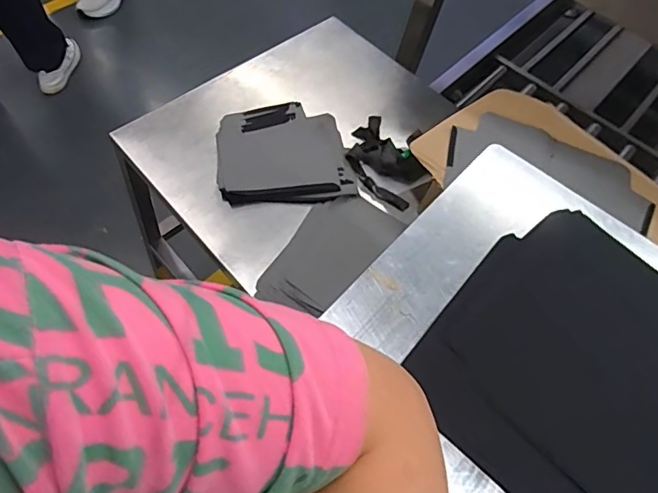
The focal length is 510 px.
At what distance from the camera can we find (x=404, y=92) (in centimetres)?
92.2

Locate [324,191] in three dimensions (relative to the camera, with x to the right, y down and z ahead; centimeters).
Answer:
(-0.9, -8.5, 76.1)

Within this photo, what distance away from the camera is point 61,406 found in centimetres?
15.4

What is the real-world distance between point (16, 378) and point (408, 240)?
32.9 centimetres

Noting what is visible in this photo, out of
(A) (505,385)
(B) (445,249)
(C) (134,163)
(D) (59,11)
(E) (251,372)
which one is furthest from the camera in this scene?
(D) (59,11)

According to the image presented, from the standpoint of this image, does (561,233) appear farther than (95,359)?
Yes

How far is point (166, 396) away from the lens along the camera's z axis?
0.182 metres

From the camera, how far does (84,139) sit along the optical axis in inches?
63.57

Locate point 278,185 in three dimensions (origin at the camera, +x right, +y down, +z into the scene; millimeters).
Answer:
(-77, -93, 758)

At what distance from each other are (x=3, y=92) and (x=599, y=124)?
66.79 inches

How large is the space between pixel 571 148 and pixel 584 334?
1.445ft

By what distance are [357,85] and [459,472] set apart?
27.20 inches

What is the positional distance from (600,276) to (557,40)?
1.429 metres

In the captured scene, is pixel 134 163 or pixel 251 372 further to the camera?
pixel 134 163

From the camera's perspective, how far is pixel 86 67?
5.148ft

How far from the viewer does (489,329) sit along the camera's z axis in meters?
0.407

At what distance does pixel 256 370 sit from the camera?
0.720 feet

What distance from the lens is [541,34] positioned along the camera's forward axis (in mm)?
1747

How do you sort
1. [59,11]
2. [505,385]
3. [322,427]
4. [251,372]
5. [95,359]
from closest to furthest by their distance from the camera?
[95,359]
[251,372]
[322,427]
[505,385]
[59,11]

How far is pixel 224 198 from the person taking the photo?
0.744 m

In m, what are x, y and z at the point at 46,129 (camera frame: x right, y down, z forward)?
(-0.908, -0.374, 1.547)

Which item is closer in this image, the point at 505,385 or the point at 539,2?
the point at 505,385

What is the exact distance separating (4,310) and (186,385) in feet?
0.225
